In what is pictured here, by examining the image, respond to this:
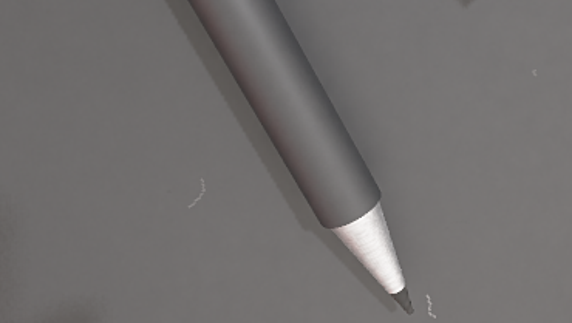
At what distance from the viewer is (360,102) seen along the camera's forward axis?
242 millimetres

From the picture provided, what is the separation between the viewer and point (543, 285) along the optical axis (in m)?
0.263

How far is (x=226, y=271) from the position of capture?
26.1cm

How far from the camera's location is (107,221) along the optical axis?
0.838 ft

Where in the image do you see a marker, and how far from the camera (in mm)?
(263, 56), 218 mm
